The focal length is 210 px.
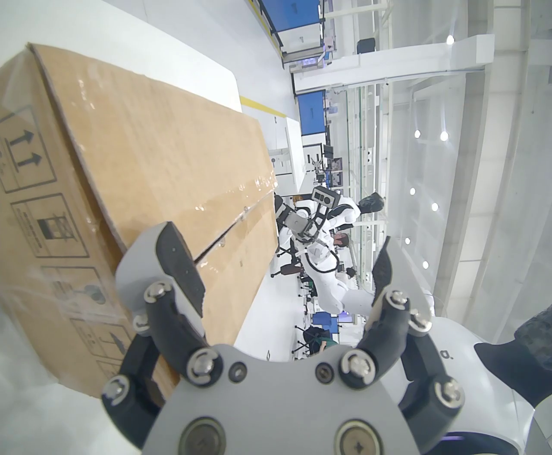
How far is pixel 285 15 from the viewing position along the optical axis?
348.7 cm

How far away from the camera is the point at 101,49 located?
0.238m

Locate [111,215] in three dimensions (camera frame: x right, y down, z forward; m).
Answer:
(-0.078, -0.005, 0.091)

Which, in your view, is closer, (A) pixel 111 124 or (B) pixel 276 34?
(A) pixel 111 124

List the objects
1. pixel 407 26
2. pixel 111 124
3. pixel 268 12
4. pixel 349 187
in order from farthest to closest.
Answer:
pixel 349 187 > pixel 407 26 > pixel 268 12 > pixel 111 124

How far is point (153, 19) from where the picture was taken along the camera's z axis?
3.591ft

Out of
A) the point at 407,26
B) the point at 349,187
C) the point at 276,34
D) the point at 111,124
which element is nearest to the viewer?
the point at 111,124

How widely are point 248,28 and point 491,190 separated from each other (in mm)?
7769

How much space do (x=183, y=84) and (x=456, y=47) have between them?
8418 millimetres

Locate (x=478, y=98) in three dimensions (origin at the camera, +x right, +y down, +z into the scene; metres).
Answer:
(5.863, -3.845, 5.589)

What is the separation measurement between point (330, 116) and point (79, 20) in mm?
9067

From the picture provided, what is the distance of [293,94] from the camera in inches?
259.64

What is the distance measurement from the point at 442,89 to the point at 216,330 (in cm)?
922.6

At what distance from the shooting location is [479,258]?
6556 millimetres

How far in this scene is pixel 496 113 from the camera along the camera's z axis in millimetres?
5250

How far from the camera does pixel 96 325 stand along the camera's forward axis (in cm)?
11.3

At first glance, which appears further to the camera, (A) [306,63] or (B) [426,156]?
(B) [426,156]

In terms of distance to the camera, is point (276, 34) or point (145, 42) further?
point (276, 34)

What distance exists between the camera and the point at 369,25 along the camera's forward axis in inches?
235.11

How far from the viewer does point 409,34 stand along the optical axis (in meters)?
5.784

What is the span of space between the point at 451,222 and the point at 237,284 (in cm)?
904.6

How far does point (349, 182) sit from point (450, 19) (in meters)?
5.832

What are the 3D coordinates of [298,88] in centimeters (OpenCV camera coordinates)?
(53.7, -447.9, 649.5)
